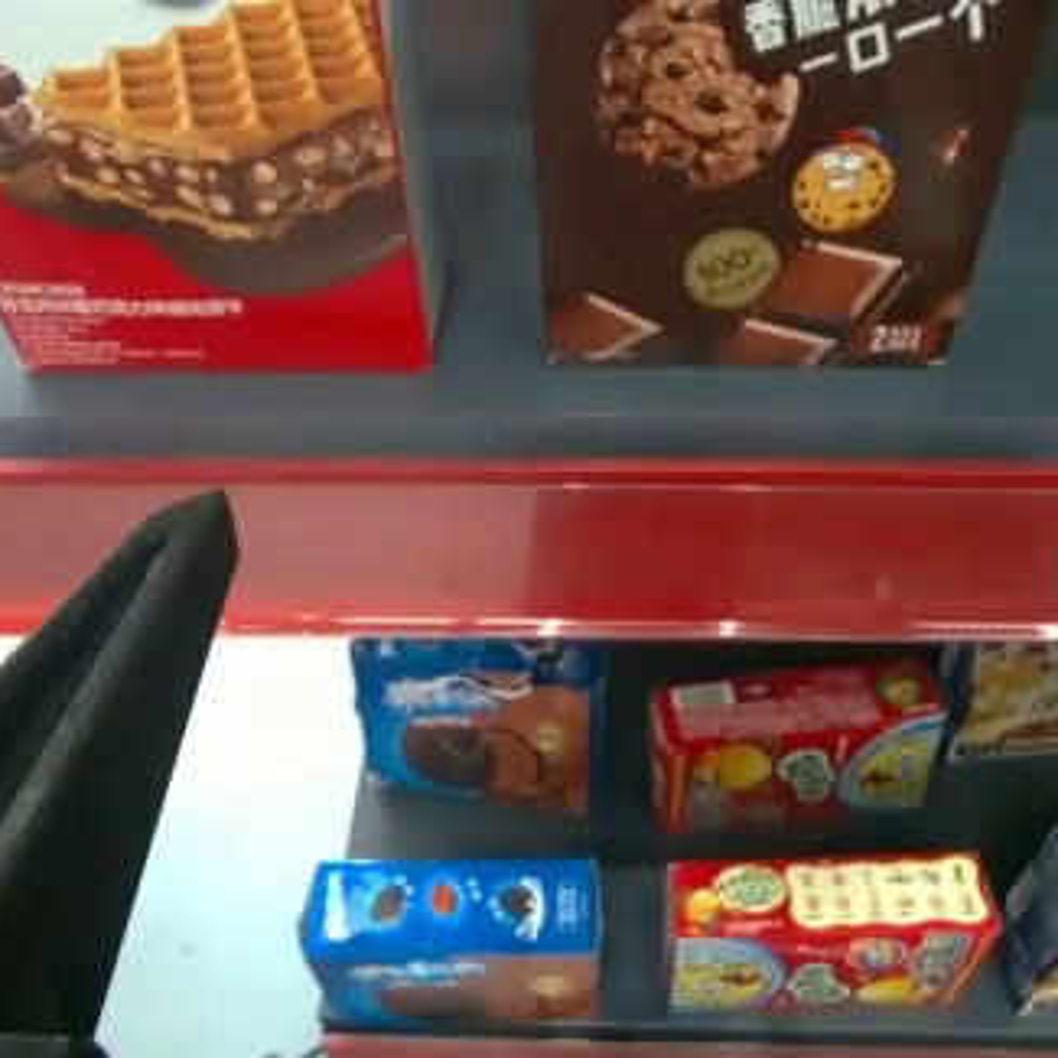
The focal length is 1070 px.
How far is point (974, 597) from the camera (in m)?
0.24
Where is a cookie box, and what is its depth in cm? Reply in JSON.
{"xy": [444, 942], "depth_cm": 47.7}
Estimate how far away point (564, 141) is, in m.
0.20
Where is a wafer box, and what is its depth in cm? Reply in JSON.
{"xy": [161, 148], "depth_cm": 20.4}
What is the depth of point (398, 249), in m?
0.22
